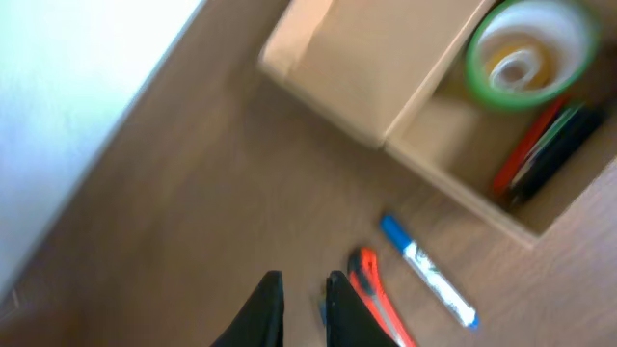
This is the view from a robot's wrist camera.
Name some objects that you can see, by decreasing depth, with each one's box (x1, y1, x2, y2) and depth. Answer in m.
- blue and white marker: [380, 215, 479, 331]; 0.331 m
- red marker: [493, 95, 570, 196]; 0.298 m
- green tape roll: [466, 0, 600, 111]; 0.252 m

